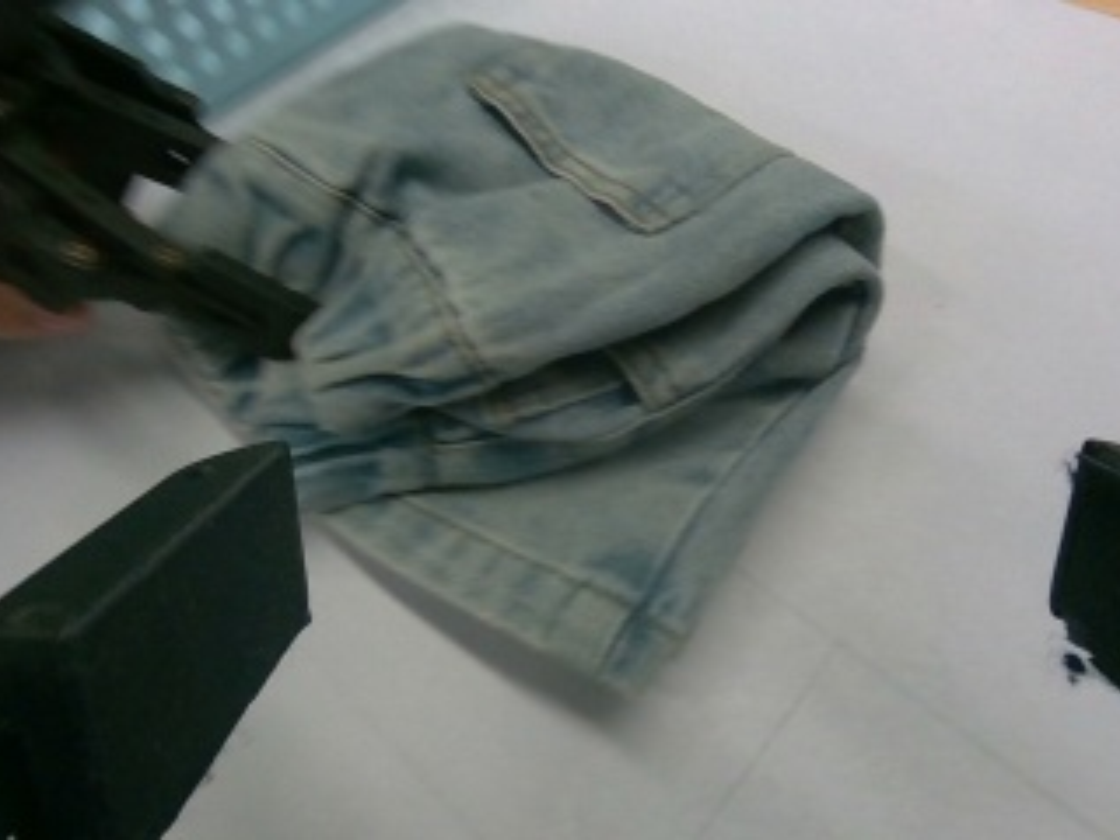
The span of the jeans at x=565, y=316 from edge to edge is 17.9 cm.
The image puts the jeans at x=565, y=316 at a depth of 18.1 cm.
